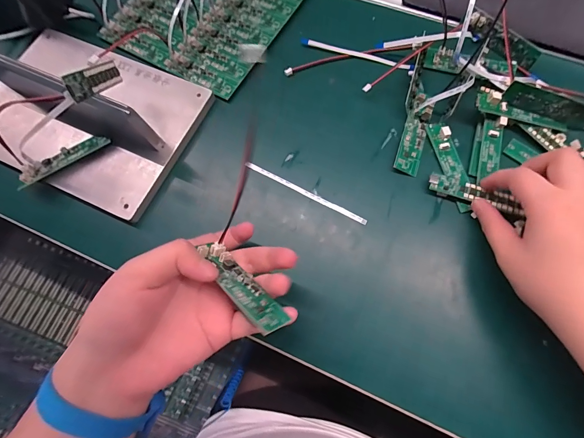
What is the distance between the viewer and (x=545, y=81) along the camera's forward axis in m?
0.281

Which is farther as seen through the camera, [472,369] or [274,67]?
[274,67]

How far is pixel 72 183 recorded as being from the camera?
30.1 cm

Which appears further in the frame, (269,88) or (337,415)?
(337,415)

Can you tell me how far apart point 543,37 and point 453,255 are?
23.5cm

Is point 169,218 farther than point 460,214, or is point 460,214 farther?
point 169,218

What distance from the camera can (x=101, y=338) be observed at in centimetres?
19.3

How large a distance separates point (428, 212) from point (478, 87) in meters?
0.134

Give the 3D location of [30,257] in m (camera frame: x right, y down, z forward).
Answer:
(-0.495, 0.073, 0.678)

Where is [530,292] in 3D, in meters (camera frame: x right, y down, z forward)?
(0.151, 0.046, 0.194)

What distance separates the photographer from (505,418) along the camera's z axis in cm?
21.8

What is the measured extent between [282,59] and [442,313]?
0.273 m

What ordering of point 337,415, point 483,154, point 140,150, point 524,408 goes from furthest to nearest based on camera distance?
point 337,415
point 140,150
point 483,154
point 524,408

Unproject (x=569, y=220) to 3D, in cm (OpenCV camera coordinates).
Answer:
(16.7, 0.1, 18.2)

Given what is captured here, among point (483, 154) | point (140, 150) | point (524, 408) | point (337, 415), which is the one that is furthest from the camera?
point (337, 415)

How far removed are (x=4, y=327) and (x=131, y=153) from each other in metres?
0.567

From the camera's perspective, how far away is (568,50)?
286mm

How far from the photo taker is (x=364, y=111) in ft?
0.991

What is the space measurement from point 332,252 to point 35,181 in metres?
0.259

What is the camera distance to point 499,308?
0.771ft

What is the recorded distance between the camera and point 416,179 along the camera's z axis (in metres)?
0.274

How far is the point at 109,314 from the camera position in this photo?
192 millimetres

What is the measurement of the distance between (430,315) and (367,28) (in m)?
0.283
